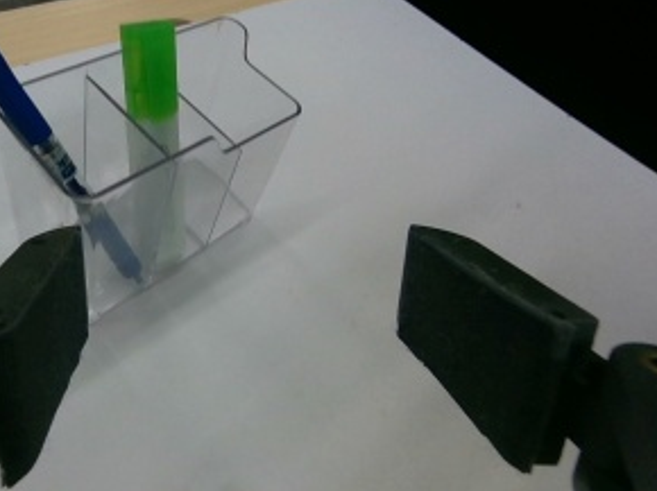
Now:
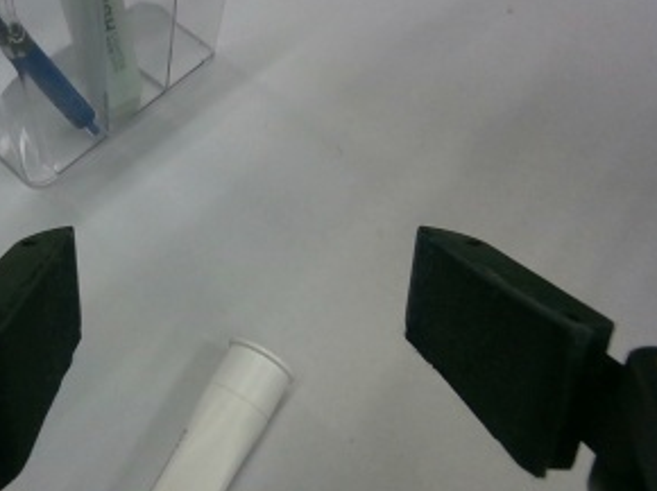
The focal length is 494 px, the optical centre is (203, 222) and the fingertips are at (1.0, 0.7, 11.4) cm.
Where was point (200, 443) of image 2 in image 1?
out of view
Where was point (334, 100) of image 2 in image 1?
[353, 274]
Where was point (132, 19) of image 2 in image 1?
[187, 177]
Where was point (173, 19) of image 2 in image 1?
[227, 186]
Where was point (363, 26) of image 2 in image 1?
[386, 204]
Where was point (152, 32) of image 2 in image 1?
[202, 189]
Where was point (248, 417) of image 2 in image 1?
out of view
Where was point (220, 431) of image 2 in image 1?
out of view
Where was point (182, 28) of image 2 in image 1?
[231, 194]
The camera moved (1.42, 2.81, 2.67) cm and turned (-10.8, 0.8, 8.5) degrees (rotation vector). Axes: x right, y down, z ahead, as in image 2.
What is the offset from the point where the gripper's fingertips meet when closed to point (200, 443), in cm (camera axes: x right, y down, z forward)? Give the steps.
In image 1: out of view, so can't triangulate
Depth by eye ≈ 15.6 cm
Right of the camera = (x - centre x) · depth / focal length = (200 - 203) · 15.6 / 494 = -0.1 cm
Down from the camera = (y - centre y) · depth / focal length = (443 - 222) · 15.6 / 494 = 7.0 cm
Offset = (right, down, depth) - fingertips = (-0.1, 7.0, 15.6) - (1.0, 0.7, 11.4) = (-1.1, 6.3, 4.2) cm
Between the fingers? no
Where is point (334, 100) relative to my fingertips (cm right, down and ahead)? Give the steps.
In image 1: (353, 274)
Lens distortion: small
Corrected for the turn = (353, 274) rotated by (10.8, -0.8, -8.5) degrees = (345, 159)
Shift in y = 159 - 100 = 59 px
Pixels from centre = 159 - 222 = -63 px
Depth = (focal length · move down - pixels from centre · move ahead) / shift = (494 · 2.81 - (-63) · 2.67) / 59 = (1388.14 - (-168.21)) / 59 = 1556.35 / 59 = 26.4 cm
Right of the camera = (x - centre x) · depth / focal length = (334 - 203) · 26.4 / 494 = 7.0 cm
Down from the camera = (y - centre y) · depth / focal length = (100 - 222) · 26.4 / 494 = -6.5 cm
Offset = (right, down, depth) - fingertips = (7.0, -6.5, 26.4) - (1.0, 0.7, 11.4) = (6.0, -7.2, 15.0) cm
Between the fingers? no
